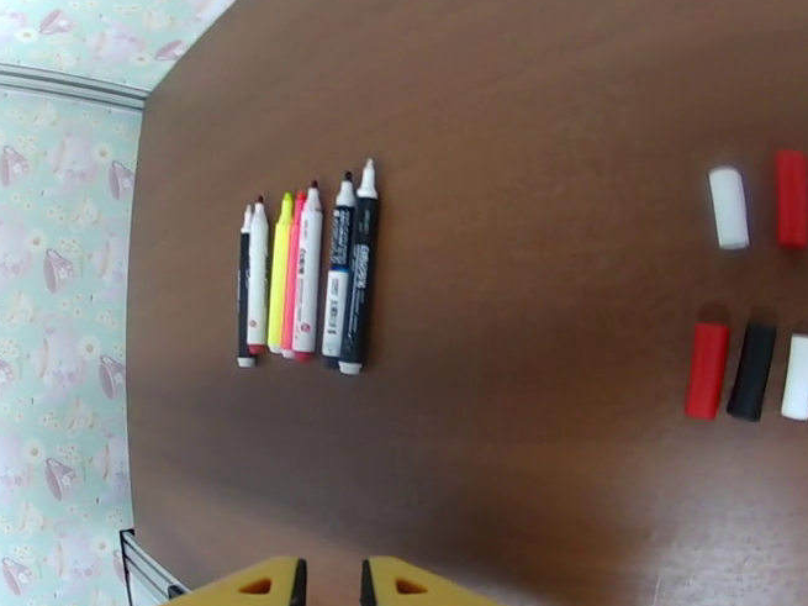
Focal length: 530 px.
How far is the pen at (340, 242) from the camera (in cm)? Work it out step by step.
True size ≈ 13.1 cm
Edges: (329, 365), (347, 171)
Size in the image = √((347 - 329)² + (365 - 171)²) = 195 px
Depth = focal length × true size / size in the image = 530 × 13.1 / 195 = 35.6 cm
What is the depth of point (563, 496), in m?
0.226
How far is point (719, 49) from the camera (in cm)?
16.7
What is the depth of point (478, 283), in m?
0.275
